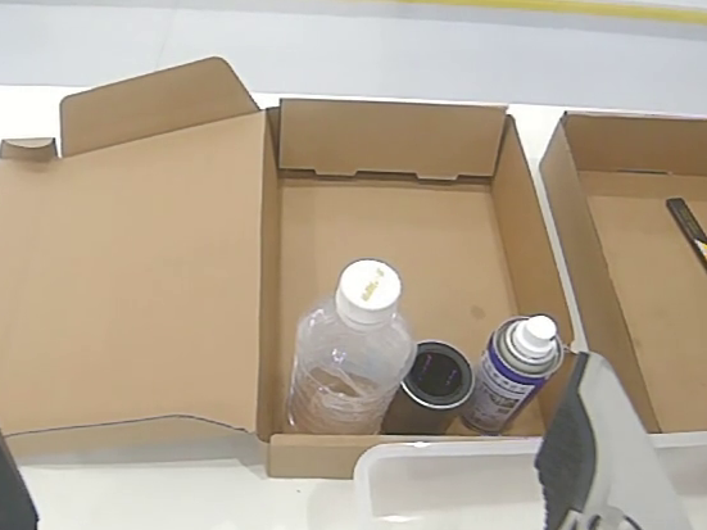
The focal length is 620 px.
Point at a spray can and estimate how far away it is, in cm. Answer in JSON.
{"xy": [524, 352], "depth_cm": 36.9}
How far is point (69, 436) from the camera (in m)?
0.383
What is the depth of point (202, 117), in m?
0.551
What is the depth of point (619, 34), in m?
2.125
